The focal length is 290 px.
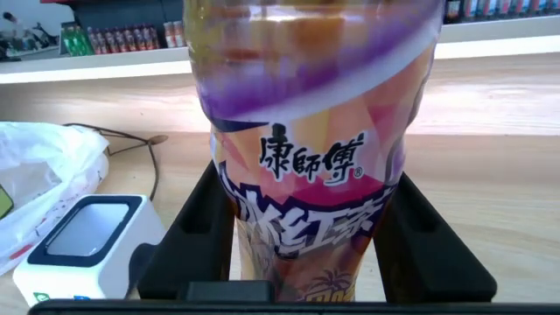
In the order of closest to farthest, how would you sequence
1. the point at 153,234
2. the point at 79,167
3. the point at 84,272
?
the point at 84,272
the point at 153,234
the point at 79,167

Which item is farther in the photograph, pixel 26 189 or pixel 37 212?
pixel 26 189

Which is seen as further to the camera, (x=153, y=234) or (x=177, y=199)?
(x=177, y=199)

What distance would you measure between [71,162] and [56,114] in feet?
1.003

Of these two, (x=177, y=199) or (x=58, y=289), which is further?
(x=177, y=199)

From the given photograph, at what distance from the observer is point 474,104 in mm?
471

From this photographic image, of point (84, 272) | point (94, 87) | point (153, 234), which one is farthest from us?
point (94, 87)

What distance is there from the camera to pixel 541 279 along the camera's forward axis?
0.285 meters

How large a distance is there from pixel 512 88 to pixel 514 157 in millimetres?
107

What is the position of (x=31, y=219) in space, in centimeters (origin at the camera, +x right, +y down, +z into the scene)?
(-31.7, 7.7, 36.4)

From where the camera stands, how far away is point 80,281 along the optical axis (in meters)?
0.258

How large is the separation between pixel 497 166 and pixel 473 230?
5.97 inches

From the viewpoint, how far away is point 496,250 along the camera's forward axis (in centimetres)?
31.6

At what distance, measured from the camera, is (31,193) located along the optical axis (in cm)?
47.4

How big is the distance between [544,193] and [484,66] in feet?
0.665

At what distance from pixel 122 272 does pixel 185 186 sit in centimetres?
21.2

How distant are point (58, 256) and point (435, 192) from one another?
0.452 meters

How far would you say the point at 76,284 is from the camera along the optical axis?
26.0 cm

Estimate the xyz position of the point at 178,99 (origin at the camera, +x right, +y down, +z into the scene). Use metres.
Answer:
(-0.191, -0.113, 0.544)

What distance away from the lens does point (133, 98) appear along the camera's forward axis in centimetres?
57.1

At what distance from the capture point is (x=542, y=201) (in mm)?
367

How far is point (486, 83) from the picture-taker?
451mm

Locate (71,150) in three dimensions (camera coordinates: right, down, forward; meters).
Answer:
(-0.349, -0.015, 0.478)
